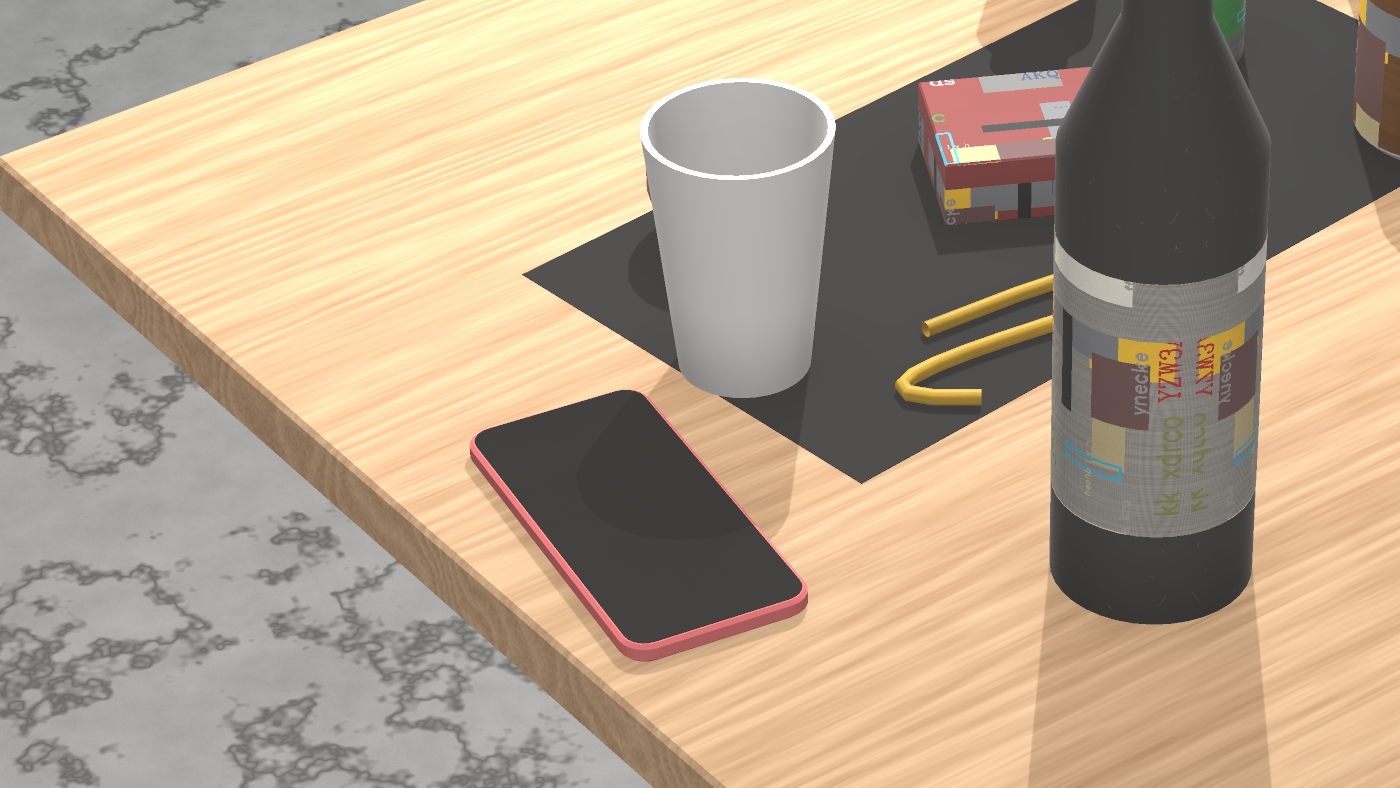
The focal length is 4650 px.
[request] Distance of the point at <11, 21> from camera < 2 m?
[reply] No
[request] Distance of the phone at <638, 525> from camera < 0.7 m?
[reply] No
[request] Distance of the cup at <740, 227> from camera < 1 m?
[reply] No
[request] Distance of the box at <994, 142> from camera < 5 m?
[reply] Yes
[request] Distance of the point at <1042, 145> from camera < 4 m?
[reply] Yes
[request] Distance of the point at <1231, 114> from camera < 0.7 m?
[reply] No
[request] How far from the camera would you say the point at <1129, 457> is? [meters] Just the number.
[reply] 1.68
